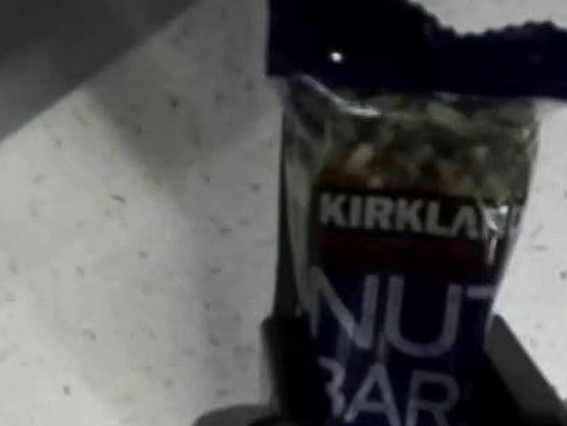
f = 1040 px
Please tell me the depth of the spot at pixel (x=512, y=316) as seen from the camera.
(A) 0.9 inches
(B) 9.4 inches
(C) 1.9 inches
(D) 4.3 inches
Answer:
(B)
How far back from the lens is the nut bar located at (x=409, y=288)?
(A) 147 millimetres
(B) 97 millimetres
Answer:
(A)
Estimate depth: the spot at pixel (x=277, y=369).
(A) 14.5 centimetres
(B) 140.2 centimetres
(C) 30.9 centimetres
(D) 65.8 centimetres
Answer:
(A)
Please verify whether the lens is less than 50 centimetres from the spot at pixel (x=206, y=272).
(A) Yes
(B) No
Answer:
(A)
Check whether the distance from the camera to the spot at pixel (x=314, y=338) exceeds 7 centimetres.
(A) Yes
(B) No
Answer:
(A)
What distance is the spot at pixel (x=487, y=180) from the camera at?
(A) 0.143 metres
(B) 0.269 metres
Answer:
(A)
